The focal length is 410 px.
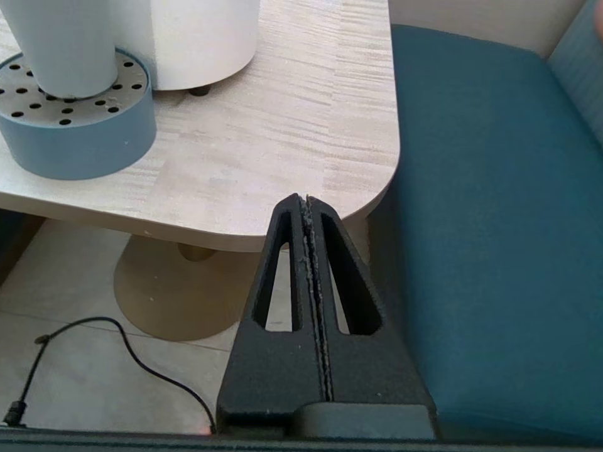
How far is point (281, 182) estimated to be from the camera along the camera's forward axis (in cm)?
33.2

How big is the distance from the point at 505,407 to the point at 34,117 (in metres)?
0.641

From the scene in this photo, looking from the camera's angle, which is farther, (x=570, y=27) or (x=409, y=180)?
(x=570, y=27)

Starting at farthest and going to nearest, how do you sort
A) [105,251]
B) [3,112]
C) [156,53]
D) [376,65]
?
[105,251] > [376,65] > [156,53] > [3,112]

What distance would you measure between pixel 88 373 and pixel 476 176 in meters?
0.952

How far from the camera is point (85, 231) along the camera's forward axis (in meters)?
1.118

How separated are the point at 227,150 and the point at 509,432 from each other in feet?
1.791

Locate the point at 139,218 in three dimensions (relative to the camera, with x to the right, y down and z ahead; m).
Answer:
(-0.119, -0.005, 0.286)

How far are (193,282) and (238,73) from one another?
0.722 metres

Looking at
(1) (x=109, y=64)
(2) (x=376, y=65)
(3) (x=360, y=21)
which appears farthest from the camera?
(3) (x=360, y=21)

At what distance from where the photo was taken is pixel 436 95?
3.446 ft

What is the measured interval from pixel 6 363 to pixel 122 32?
88.7 centimetres

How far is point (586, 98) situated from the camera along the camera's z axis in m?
1.118

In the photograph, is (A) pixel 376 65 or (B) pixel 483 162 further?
(B) pixel 483 162

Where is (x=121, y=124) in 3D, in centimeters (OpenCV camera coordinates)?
(-13.3, -7.5, 28.8)

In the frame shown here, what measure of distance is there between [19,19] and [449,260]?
26.11 inches

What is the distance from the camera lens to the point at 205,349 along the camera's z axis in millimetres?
963

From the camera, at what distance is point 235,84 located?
0.416 m

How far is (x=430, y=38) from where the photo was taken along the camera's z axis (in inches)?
49.70

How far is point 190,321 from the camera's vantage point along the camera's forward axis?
0.980 m

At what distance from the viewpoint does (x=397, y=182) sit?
0.853 metres

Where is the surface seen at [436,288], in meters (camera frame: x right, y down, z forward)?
(0.215, 0.101, 0.671)

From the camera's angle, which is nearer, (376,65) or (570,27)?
(376,65)
